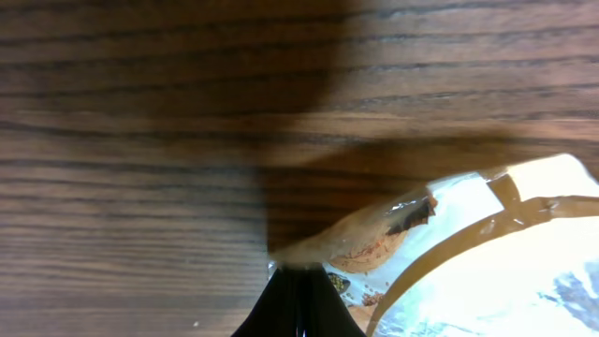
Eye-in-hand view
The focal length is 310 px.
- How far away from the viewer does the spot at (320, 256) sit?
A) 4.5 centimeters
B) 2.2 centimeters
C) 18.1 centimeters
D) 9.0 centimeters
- D
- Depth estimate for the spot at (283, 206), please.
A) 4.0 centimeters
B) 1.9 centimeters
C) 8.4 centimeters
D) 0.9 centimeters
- C
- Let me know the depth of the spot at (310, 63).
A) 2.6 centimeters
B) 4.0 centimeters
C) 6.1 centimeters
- C
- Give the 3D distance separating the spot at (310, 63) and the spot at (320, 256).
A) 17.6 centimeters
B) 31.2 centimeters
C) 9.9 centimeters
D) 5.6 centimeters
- D
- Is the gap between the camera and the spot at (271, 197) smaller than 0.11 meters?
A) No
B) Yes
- B
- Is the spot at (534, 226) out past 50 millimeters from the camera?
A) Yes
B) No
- A
